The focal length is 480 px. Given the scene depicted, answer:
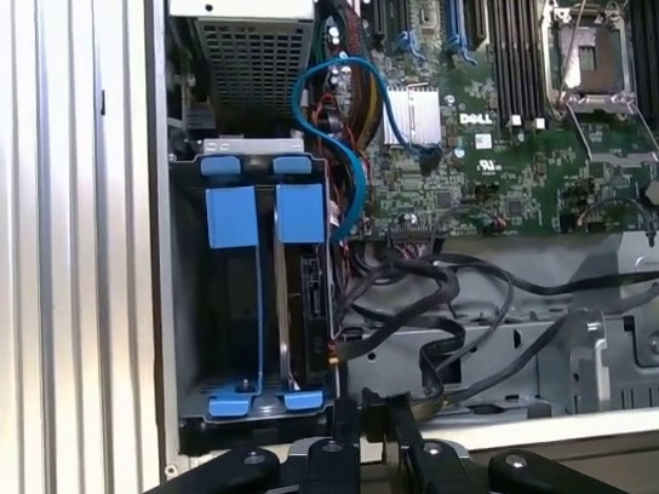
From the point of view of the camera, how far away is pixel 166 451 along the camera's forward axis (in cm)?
18.4

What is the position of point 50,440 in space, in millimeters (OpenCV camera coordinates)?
(-192, 133, 322)

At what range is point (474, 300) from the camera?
14.82 inches

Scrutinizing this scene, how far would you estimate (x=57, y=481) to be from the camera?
1.047ft

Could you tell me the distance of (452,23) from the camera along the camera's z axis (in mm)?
379

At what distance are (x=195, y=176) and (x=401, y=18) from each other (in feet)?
0.799

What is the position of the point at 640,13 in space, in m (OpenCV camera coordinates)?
(0.262, -0.196, 0.408)

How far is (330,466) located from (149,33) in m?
0.185

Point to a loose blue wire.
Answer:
(356, 184)

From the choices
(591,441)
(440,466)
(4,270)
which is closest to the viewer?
(440,466)

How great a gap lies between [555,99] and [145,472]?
42.2cm

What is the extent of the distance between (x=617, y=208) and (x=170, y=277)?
360mm

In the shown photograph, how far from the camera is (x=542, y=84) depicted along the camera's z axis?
38.9 centimetres

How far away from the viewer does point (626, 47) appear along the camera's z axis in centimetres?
40.4

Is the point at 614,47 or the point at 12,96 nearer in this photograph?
the point at 12,96

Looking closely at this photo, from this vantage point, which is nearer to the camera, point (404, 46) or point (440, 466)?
point (440, 466)

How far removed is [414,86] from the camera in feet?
1.208

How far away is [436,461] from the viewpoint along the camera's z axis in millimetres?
99

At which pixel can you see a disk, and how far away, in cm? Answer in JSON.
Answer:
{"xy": [305, 298], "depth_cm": 21.5}
